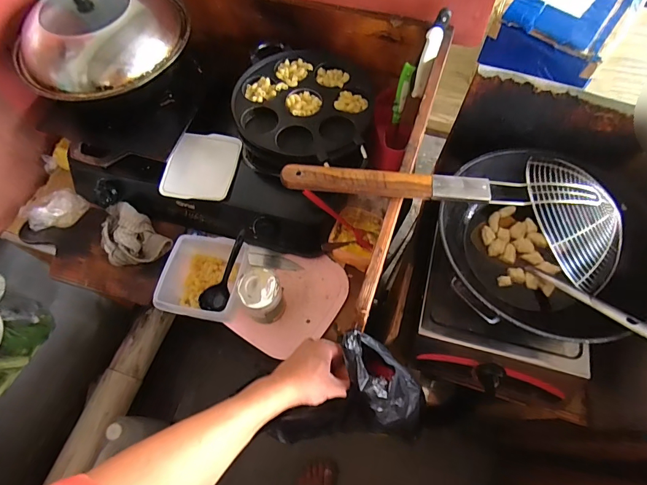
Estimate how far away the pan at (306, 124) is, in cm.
74.8
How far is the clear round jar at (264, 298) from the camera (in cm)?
68.1
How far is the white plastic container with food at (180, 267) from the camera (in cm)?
70.4
